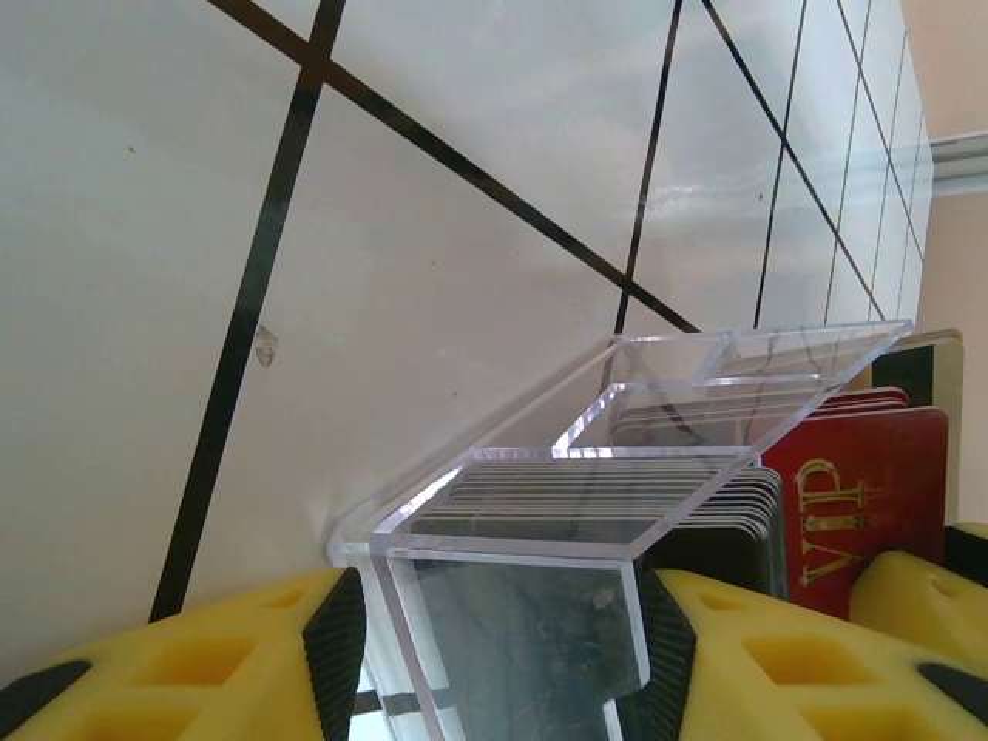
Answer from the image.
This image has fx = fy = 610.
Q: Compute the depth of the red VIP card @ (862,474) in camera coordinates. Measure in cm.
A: 11.3
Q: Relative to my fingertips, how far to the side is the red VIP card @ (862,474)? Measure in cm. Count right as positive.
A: +6.7
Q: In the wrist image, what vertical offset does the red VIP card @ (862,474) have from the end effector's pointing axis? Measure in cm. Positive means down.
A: -0.5
